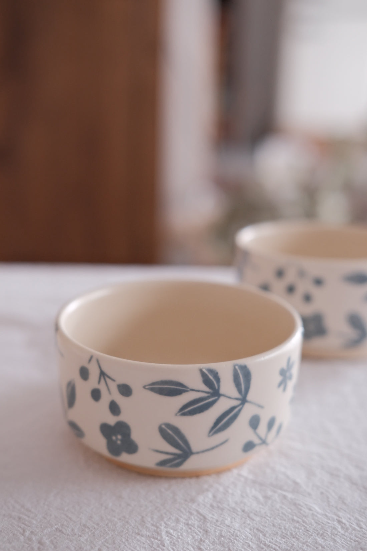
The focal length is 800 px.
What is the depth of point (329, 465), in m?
0.414
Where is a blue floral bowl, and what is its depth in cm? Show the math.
Pixel: (178, 373)
Opposite edges: (61, 374), (297, 371)
Span in the image = sqrt((297 - 61)^2 + (374 - 371)^2) = 236 px
Physical span ≈ 11.5 cm
Depth = focal length * physical span / span in the image = 800 * 11.5 / 236 = 39.0 cm
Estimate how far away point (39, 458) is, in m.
0.412
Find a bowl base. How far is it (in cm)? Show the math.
Pixel: (174, 473)
Opposite edges: (103, 456), (247, 461)
Span in the image = sqrt((247 - 103)^2 + (461 - 456)^2) = 144 px
Physical span ≈ 7.2 cm
Depth = focal length * physical span / span in the image = 800 * 7.2 / 144 = 40.0 cm
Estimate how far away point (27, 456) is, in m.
0.413
